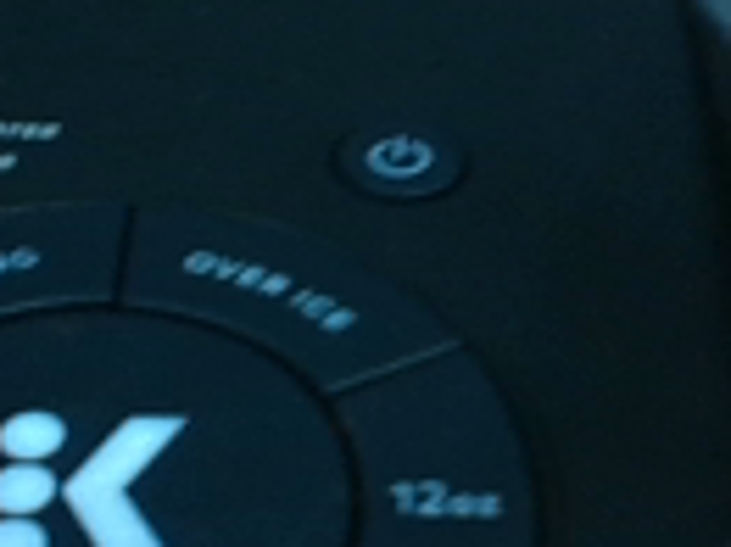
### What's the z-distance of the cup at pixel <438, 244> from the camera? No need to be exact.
This photo doesn't show any cup.

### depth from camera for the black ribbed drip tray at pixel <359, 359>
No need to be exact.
I can't see the black ribbed drip tray here.

### Give the pixel coordinates of any round button panel.
<58, 488>

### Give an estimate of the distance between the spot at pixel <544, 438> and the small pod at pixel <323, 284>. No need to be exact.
I can't answer that: there isn't a small pod in the photo.

### Find the depth of the spot at pixel <376, 538>. No need to be exact.
The spot at pixel <376, 538> is at a depth of 13 centimetres.

